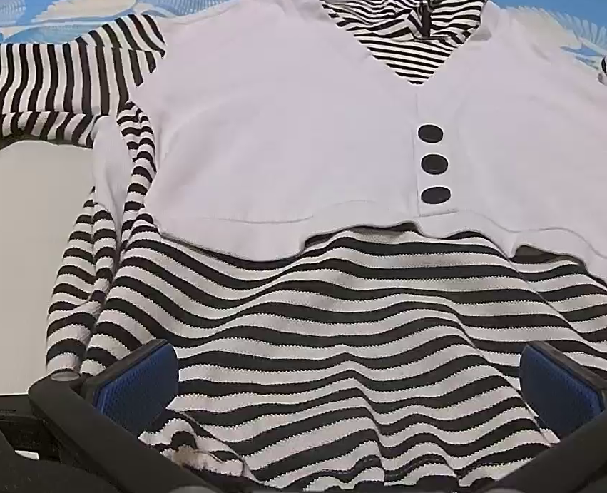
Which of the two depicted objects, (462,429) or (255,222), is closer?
(462,429)

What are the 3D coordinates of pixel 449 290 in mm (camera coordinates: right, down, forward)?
(82, 25, 290)

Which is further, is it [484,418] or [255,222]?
[255,222]

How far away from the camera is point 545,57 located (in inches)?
20.07

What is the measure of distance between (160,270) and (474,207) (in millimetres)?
206

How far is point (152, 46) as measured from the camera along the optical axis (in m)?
0.47

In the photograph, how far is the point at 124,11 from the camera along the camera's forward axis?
0.56 meters

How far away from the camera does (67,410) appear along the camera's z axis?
8.3cm

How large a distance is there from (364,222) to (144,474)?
0.26 m

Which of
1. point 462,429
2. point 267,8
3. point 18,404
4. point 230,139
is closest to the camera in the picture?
point 18,404

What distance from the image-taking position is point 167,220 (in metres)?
0.29

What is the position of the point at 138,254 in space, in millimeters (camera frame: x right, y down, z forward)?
(-84, 5, 258)

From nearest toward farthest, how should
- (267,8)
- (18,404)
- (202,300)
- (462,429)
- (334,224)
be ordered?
1. (18,404)
2. (462,429)
3. (202,300)
4. (334,224)
5. (267,8)

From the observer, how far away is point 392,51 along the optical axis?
50.0 cm

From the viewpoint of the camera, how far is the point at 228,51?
18.28 inches

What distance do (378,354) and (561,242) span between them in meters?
0.15

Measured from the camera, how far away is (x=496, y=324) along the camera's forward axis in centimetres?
27.7

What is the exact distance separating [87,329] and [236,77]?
0.928 feet

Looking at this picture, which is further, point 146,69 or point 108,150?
point 146,69

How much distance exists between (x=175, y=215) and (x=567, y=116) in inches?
13.94

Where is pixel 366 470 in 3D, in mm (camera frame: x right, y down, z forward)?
(26, 99, 217)

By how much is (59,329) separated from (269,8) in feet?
1.43

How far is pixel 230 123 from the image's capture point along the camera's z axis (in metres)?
0.39
